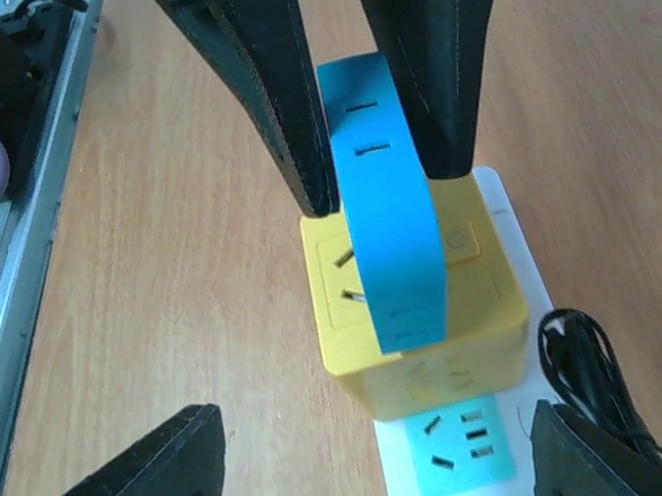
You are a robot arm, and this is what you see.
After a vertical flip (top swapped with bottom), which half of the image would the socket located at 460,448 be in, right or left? Right.
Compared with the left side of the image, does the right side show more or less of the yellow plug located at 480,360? More.
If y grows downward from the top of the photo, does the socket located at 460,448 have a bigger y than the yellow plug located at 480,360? Yes.
